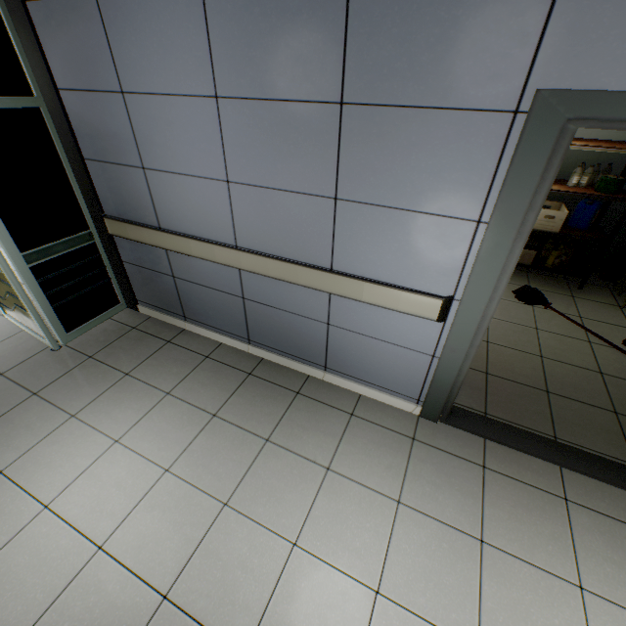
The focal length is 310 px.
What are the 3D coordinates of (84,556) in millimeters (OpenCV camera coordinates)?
(-1297, 1380, 1777)

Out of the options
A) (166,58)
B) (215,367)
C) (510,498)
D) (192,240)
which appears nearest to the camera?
(166,58)

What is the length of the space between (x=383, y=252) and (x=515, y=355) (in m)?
2.18

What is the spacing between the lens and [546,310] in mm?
3844

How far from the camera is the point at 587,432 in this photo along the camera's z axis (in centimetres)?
249

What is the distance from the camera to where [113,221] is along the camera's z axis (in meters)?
2.89

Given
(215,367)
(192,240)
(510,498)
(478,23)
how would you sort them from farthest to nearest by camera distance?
(215,367), (192,240), (510,498), (478,23)

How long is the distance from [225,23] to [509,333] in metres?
3.66

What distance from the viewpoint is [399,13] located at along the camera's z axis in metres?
1.36

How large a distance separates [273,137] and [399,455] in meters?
2.32

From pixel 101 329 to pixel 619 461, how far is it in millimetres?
4755

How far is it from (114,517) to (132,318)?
2.17 metres

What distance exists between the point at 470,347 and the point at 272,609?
186 cm

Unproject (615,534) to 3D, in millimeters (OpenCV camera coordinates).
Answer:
(1857, 1359, 1920)

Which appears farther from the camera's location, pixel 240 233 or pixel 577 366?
pixel 577 366

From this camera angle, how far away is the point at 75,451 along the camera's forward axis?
227cm

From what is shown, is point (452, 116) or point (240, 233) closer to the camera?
point (452, 116)

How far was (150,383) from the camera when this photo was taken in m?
2.79

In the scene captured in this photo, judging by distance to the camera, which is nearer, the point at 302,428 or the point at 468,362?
the point at 468,362

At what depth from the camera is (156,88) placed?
2.05 meters

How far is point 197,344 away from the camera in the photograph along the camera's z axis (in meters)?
3.21

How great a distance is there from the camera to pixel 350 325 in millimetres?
2408

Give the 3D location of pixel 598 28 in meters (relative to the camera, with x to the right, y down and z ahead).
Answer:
(1.05, -1.05, 1.15)
